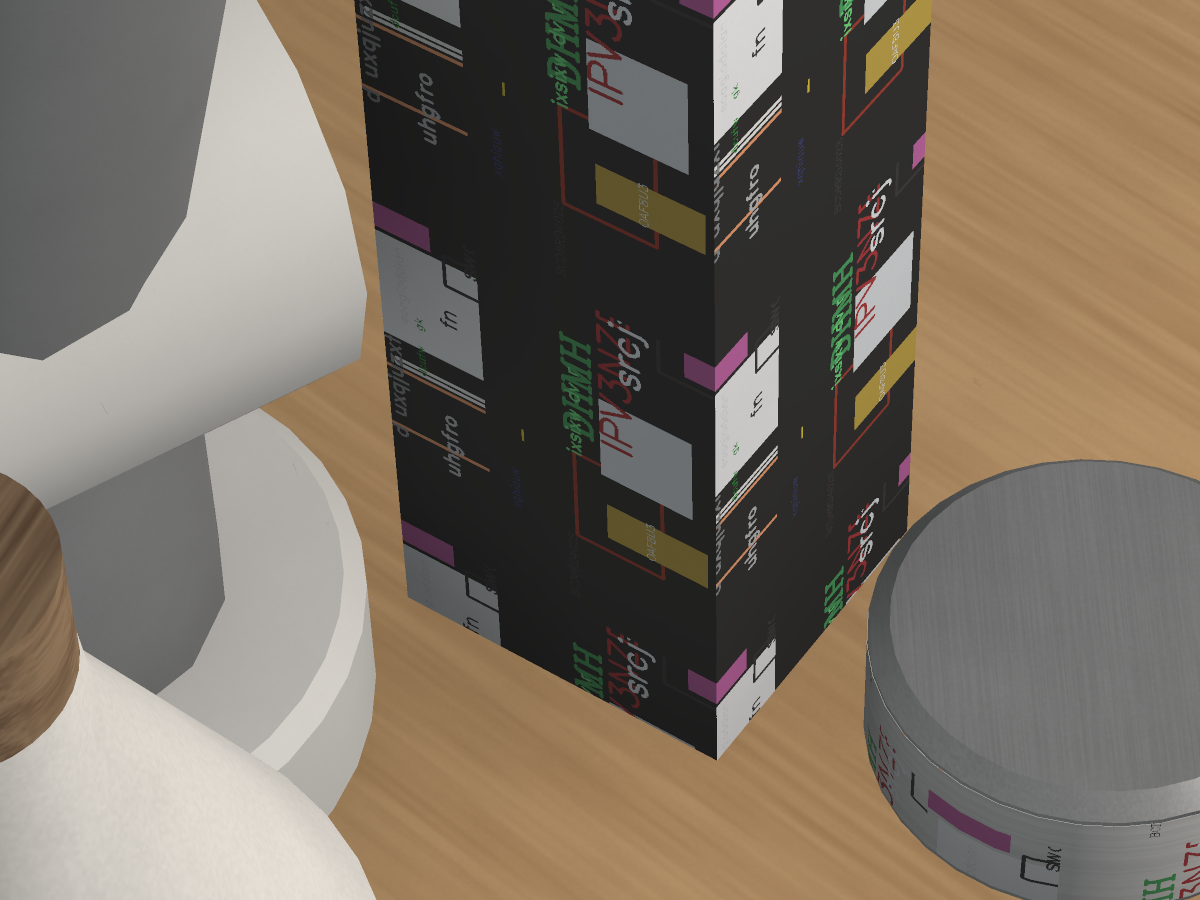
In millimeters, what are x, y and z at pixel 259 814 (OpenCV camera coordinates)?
(-38, 41, 486)

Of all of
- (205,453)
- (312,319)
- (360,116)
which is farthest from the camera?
(360,116)

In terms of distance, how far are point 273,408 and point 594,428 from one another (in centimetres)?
12.9

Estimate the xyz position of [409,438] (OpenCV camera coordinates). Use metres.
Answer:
(-0.035, -0.002, 0.798)

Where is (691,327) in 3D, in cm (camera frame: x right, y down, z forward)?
(1.5, -2.1, 72.3)

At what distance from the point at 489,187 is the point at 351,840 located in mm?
138

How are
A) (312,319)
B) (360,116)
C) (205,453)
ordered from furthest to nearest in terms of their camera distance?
(360,116) → (205,453) → (312,319)

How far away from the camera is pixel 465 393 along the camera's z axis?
77.7cm

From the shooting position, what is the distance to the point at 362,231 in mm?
903

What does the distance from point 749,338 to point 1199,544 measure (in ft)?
0.366

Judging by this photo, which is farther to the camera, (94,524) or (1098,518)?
(1098,518)

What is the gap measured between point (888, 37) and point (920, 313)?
0.161m

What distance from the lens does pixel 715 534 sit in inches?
29.89

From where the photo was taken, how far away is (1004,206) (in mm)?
903

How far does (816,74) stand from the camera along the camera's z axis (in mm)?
710

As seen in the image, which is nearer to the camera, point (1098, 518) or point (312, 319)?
point (312, 319)

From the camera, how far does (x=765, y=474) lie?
767 millimetres

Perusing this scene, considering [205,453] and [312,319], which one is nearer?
[312,319]

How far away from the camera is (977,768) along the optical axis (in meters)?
0.766

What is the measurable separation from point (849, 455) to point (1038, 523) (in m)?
0.037

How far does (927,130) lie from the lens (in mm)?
919

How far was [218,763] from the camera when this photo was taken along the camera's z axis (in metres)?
0.484

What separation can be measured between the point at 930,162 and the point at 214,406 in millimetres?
241
